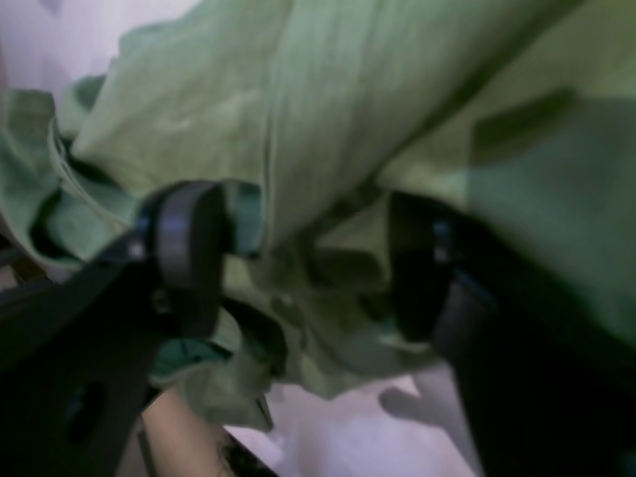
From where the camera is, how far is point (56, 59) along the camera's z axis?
0.276 metres

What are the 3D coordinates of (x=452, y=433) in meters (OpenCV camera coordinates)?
(0.051, 0.075, 0.141)

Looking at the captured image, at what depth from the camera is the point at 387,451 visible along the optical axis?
6.65 inches

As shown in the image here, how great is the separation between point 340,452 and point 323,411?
0.024m

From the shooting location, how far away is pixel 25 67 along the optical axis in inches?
12.94

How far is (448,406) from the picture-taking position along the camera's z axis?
0.439 ft

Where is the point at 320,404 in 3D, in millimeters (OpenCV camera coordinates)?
(1, 88, 191)

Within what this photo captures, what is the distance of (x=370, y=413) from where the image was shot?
0.554 ft

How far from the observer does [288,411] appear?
0.214 m

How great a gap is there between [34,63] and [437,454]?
0.421m

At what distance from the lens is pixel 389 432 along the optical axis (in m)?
0.164

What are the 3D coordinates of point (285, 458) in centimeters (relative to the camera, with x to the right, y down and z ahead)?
(-2.1, 14.2, 23.3)

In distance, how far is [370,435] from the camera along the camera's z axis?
0.173m

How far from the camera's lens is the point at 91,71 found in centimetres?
24.4
